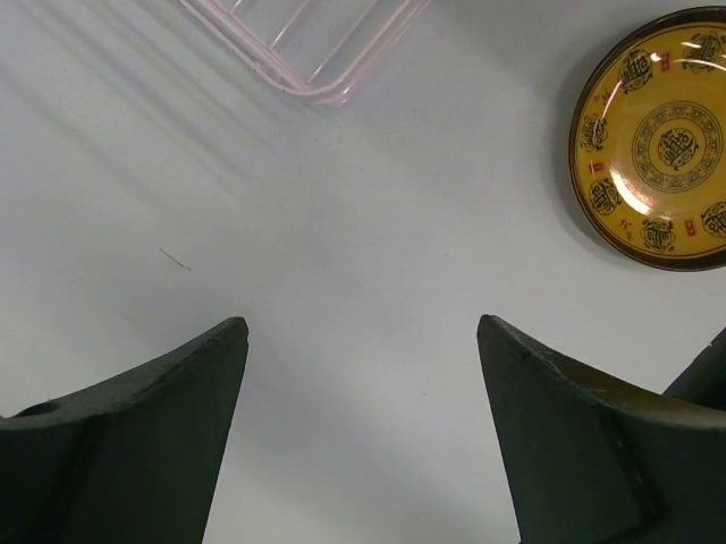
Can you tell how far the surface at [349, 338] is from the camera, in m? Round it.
0.30

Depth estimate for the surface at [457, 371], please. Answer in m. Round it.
0.30

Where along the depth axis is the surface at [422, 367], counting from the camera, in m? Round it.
0.30

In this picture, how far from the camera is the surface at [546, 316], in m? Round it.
0.29

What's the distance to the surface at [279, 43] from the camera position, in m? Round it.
0.28

